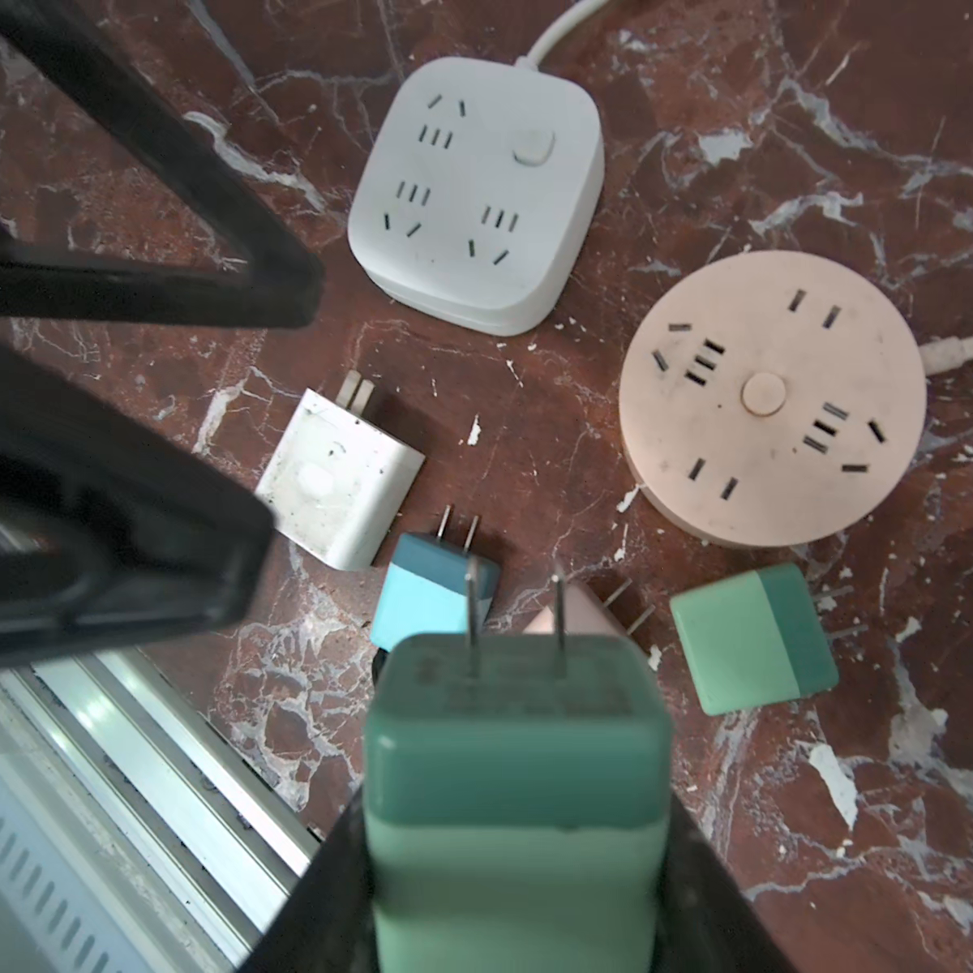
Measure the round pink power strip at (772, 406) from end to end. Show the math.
Real size ~ 10.0 cm
Endpoints: (772, 251), (772, 546)
Size in pixels = 546 - 251 = 295 px
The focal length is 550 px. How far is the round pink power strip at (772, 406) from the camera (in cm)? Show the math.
Depth = focal length * real size / size in pixels = 550 * 10.0 / 295 = 18.6 cm
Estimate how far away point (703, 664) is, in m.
0.193
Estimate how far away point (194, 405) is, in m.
0.289
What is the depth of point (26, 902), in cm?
27.5
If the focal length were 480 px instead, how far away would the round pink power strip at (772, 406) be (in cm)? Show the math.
Depth = focal length * real size / size in pixels = 480 * 10.0 / 295 = 16.3 cm
